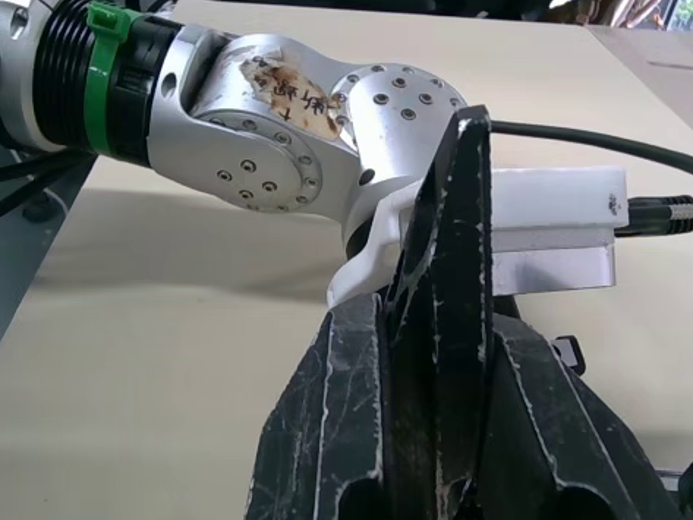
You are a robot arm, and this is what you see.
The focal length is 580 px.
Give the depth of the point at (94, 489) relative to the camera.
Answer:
17.9 cm
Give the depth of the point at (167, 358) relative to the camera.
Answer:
22.2 cm
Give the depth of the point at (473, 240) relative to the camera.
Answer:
7.1 cm
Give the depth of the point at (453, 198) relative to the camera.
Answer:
7.1 cm
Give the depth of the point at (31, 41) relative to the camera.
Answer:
19.9 cm
